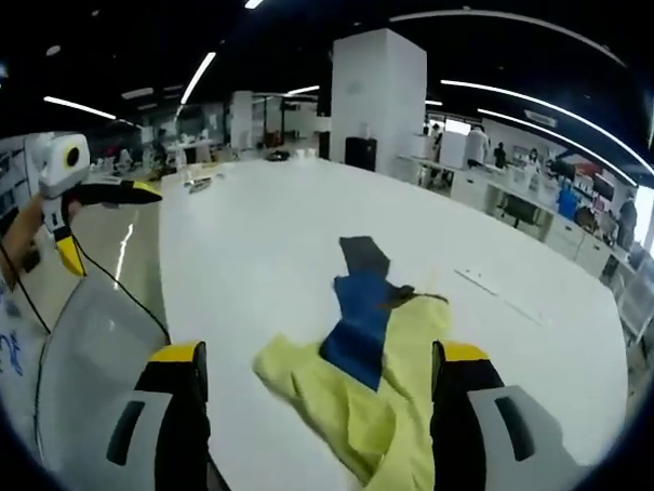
Operator: What distance is there between the white pillar at [377, 92] and the surface at [323, 393]?
Robot: About 312.7 cm apart.
Operator: Which sits closer to the camera, the yellow cloth at [399, 406] or the white pillar at [377, 92], in this frame?
Robot: Looks like the yellow cloth.
Operator: Where along the depth axis is the thin pale strip at [496, 281], counting from the camera?
Robot: 44.4 cm.
Operator: Which is at a greater distance from the camera, the surface at [323, 393] or the surface at [383, 115]?
Robot: The surface at [383, 115] is the farther one.
Operator: Give the depth of the surface at [265, 424] relative to the camera.
Robot: 19.5 cm, roughly.
Operator: In the actual world, the surface at [383, 115] is how far from the yellow cloth at [399, 406]?
Robot: 299.8 cm
Operator: From this vantage point, how far off is the surface at [147, 329]?
Robot: Its depth is about 28.8 cm.
Operator: Between the surface at [457, 229] and the surface at [271, 321], which is further from where the shot was taken?
Robot: The surface at [457, 229], I'd say.
